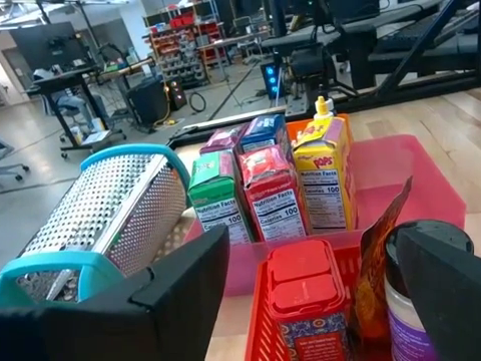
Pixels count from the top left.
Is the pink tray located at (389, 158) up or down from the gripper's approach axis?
down
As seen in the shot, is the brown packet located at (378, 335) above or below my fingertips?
below
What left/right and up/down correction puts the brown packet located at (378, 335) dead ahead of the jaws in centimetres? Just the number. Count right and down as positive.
[+5.6, +12.3]
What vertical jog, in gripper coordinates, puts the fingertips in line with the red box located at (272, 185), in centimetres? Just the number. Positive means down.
+3.8
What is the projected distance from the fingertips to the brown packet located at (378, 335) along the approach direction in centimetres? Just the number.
8.2
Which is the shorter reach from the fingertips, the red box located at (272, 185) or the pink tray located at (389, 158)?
red box
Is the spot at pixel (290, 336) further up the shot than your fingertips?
no
